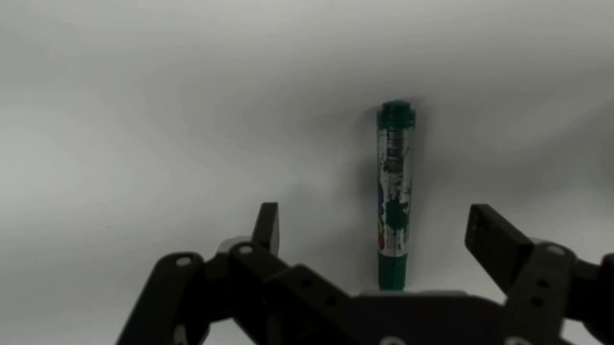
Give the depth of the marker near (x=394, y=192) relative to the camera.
7.4 in.
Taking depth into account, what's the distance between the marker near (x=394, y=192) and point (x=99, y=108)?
6.7 in.
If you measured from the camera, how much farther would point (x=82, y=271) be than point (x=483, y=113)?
1.8 in.
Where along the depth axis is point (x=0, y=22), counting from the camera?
7.3 in.
